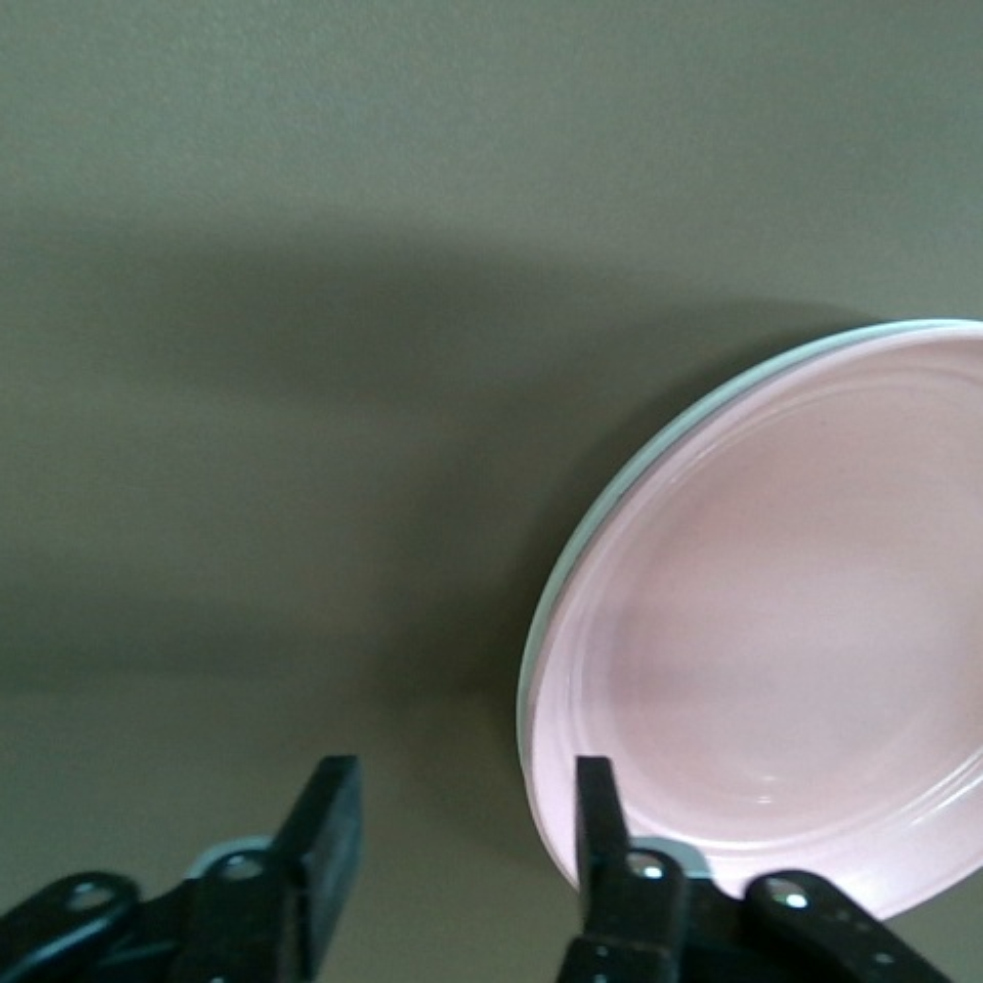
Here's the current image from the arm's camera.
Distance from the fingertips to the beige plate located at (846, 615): 13.3 centimeters.
